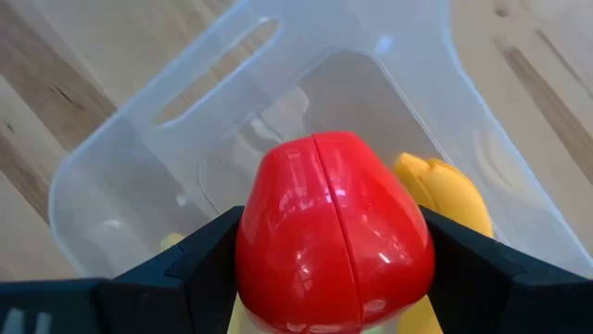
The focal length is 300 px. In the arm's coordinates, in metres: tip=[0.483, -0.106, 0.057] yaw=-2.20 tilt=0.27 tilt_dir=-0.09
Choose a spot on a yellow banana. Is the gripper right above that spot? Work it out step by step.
Yellow banana: at (445, 200)
Going straight down, the gripper lands at: (330, 218)
Offset right in the image ≈ 0.045 m
Offset up in the image ≈ 0.002 m
Image right, in the arm's axes = (cos(yaw), sin(yaw)) = (cos(-2.20), sin(-2.20)) = (-0.589, -0.808)
Image up, in the arm's axes = (-sin(yaw), cos(yaw)) = (0.808, -0.589)
Move = offset right * image right + offset up * image up = 0.045 * (-0.589, -0.808) + 0.002 * (0.808, -0.589) = (-0.025, -0.038) m
New position = tip + move = (0.483, -0.106) + (-0.025, -0.038) = (0.458, -0.144) m
Length of the move = sqrt((-0.025)^2 + (-0.038)^2) = 0.045 m
Lined up (within 0.02 m)? 0.045 >= 0.02, so no
